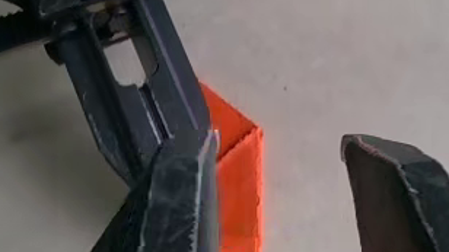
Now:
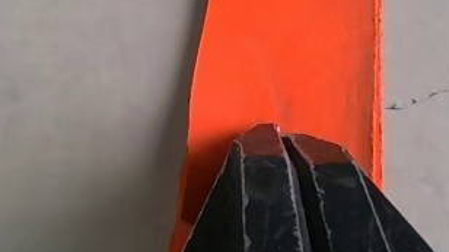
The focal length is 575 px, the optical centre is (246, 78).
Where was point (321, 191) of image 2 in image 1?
on the gripper
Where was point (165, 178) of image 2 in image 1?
out of view
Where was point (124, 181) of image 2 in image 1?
out of view
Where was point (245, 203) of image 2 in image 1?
on the gripper
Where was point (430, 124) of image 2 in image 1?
out of view
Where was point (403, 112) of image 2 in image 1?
out of view
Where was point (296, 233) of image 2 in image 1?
on the gripper
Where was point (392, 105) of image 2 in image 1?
out of view
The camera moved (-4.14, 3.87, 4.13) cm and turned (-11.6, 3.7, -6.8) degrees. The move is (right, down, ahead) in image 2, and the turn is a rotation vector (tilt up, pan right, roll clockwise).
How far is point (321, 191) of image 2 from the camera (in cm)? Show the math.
Same point in image 1: it moves with the camera, so can't triangulate
Depth by eye ≈ 7.5 cm
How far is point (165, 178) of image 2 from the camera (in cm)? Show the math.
Same point in image 1: out of view, so can't triangulate
Depth by eye ≈ 10.5 cm
